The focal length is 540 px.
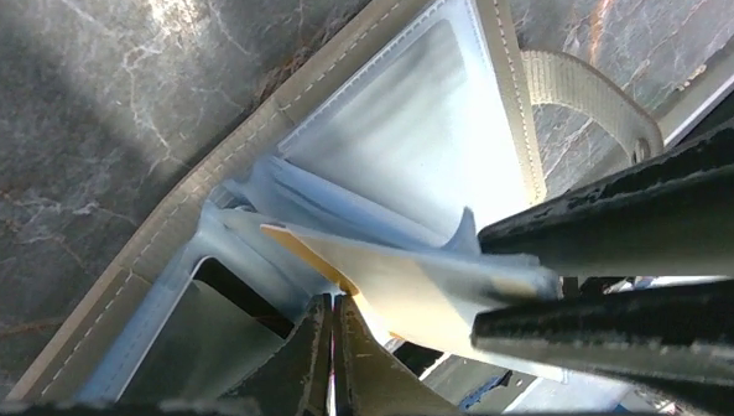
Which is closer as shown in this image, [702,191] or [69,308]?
[702,191]

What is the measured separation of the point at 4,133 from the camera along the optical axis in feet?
0.263

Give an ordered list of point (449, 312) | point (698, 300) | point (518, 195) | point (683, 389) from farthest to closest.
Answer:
point (518, 195) > point (449, 312) > point (683, 389) > point (698, 300)

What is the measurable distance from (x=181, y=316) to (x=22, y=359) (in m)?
0.032

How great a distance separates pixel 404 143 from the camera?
13.5cm

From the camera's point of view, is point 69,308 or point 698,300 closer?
point 698,300

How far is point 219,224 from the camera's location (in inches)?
4.38

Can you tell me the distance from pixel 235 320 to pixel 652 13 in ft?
0.537

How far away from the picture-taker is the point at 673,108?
231 mm

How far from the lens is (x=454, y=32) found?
0.128 meters

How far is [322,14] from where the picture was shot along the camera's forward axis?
0.106 meters

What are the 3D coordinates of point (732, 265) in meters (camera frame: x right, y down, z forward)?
(0.059, 0.009, 0.088)

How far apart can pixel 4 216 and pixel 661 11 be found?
19.8 cm

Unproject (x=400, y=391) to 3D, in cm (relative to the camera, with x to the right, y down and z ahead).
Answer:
(0.5, 2.8, 8.1)

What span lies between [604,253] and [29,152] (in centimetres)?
9.8

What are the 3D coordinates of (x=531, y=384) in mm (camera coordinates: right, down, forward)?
(95, 103, 311)

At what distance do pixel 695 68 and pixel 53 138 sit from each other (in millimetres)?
236

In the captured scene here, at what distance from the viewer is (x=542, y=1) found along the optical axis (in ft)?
0.476

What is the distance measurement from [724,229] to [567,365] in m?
0.031

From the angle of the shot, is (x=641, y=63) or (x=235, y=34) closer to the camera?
(x=235, y=34)

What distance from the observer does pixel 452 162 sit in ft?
0.495

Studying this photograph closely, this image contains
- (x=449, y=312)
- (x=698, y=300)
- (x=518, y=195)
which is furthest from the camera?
(x=518, y=195)

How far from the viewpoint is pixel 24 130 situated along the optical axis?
8.2cm
